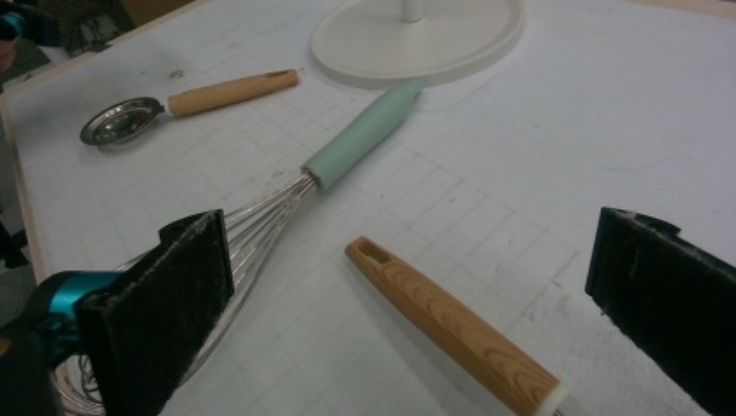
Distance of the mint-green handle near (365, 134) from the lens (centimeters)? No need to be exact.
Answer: Roughly 26 cm
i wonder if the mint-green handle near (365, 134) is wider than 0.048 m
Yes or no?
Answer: No
